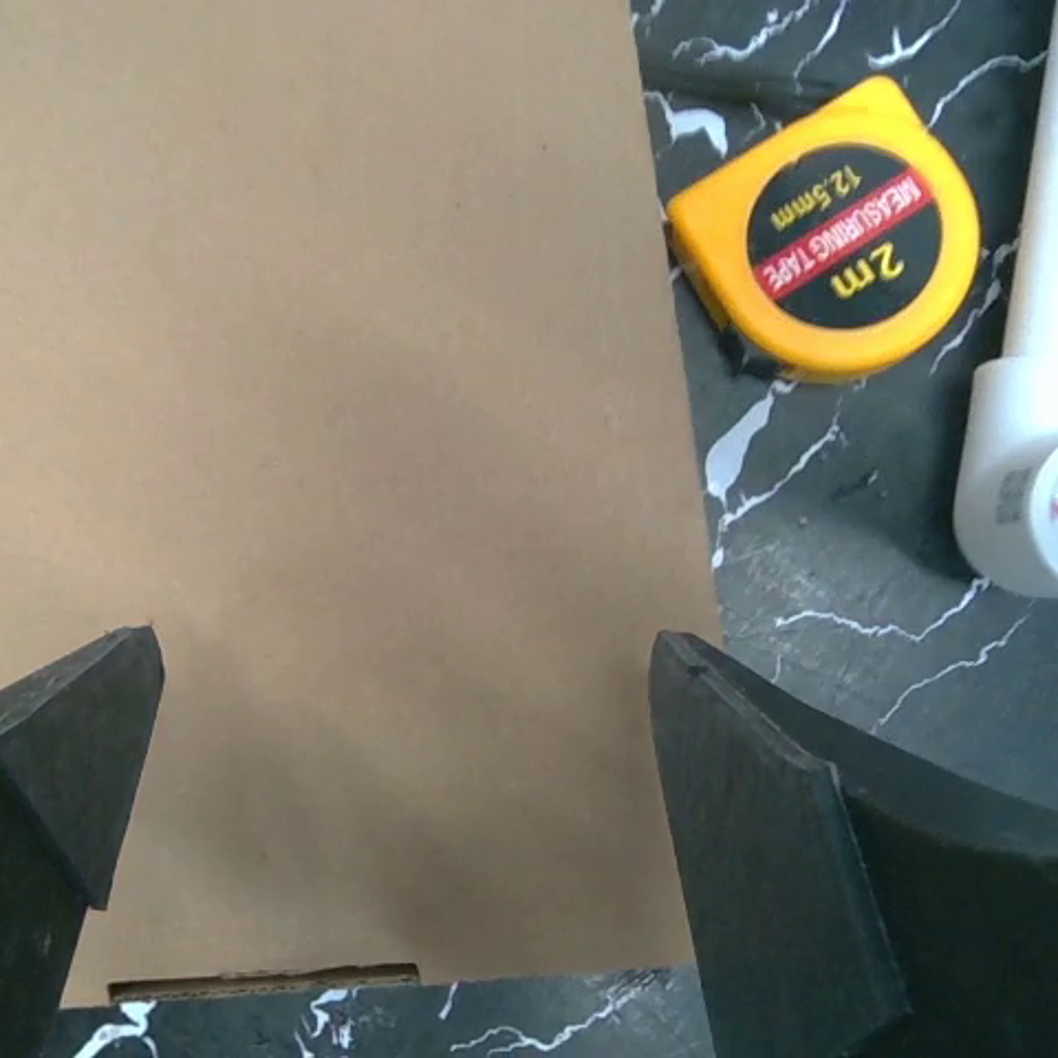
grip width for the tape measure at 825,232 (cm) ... 5.8
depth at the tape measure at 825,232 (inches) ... 8.0
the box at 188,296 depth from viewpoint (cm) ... 17.9
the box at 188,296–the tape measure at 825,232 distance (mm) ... 133
